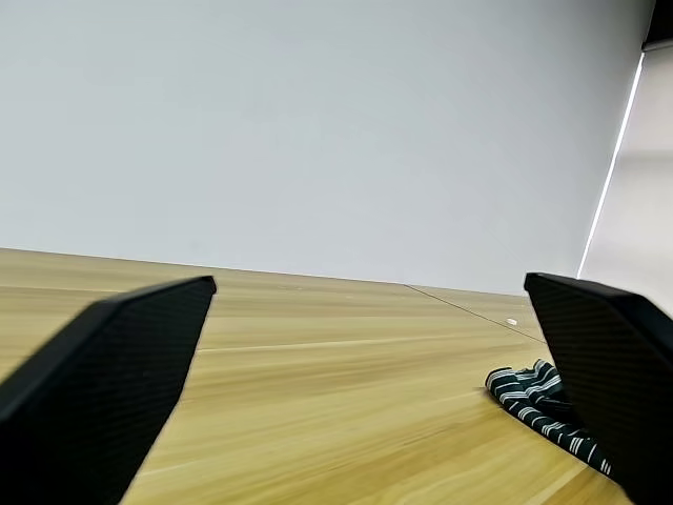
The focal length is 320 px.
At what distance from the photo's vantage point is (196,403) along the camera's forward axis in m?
0.290

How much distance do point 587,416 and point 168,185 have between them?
731 mm

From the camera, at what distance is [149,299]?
65 mm

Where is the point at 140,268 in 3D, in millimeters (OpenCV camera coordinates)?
(-398, -3, 617)

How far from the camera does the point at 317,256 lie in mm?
857

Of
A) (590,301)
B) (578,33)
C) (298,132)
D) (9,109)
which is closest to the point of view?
(590,301)

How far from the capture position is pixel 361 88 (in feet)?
2.602

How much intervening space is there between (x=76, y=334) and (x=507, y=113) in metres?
1.245

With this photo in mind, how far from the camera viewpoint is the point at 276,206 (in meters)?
0.768

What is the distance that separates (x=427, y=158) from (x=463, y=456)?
83.2 cm

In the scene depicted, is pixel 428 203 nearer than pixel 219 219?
No

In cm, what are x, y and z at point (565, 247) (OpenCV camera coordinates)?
(94.4, -9.7, 137.7)

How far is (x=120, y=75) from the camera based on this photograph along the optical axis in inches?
22.02

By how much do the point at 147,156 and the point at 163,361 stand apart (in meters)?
0.681

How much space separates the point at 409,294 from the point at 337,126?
1.683 ft

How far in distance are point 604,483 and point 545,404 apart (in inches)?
3.48

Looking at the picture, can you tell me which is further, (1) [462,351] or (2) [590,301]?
(1) [462,351]

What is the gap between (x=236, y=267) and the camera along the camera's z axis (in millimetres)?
760

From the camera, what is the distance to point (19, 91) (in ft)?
1.652

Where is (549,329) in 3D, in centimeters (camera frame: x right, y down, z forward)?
(5.2, 1.5, 8.2)

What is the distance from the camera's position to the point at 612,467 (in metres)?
0.064

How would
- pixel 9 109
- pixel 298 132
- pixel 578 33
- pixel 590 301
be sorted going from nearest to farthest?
pixel 590 301 < pixel 9 109 < pixel 298 132 < pixel 578 33

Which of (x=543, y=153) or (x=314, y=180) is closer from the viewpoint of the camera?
(x=314, y=180)
